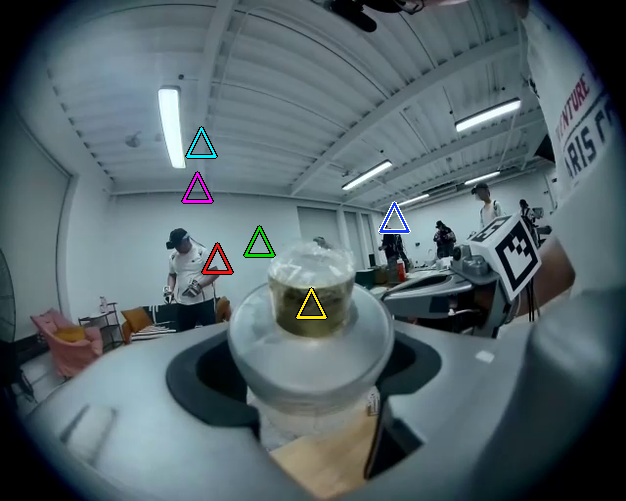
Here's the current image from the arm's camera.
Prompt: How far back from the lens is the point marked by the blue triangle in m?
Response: 5.64 m.

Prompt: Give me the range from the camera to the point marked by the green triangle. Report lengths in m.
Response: 3.00 m.

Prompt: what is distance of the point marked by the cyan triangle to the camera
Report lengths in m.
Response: 1.32 m.

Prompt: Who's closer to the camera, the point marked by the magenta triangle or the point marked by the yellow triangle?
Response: The point marked by the yellow triangle.

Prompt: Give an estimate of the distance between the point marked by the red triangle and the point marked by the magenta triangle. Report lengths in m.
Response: 1.40 m.

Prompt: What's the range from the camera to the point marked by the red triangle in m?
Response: 2.48 m.

